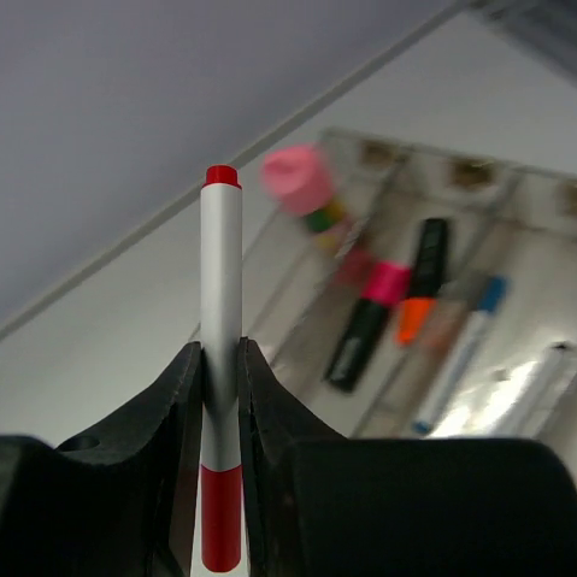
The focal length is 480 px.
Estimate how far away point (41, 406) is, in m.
0.540
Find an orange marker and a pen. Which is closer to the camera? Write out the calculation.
Orange marker: pixel (430, 264), depth ≈ 35.3 cm
Pen: pixel (221, 192), depth ≈ 15.0 cm
Compare the depths: 15.0 < 35.3
Answer: pen
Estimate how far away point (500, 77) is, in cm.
41.2
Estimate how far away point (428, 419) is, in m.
0.312
